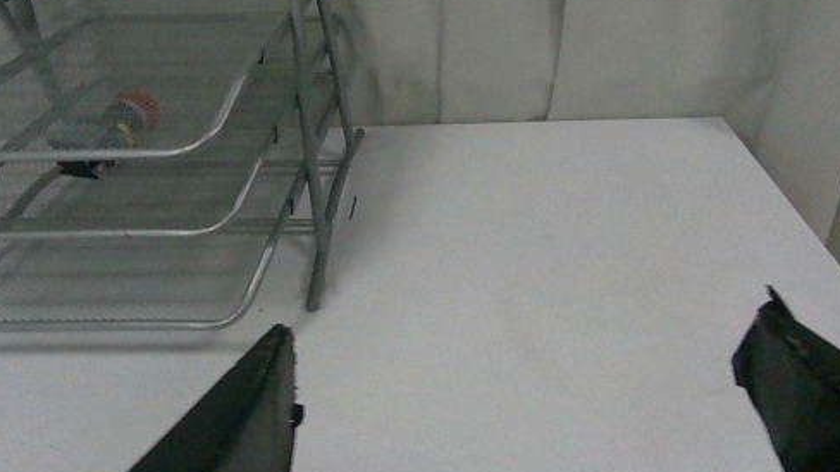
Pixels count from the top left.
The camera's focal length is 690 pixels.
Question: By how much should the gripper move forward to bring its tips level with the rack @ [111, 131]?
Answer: 12.5 inches in the pointing direction.

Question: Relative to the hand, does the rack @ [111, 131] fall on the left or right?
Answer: The rack @ [111, 131]? left.

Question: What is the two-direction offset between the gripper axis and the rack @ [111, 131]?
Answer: The gripper should go 8.6 inches to the left and 5.0 inches down.

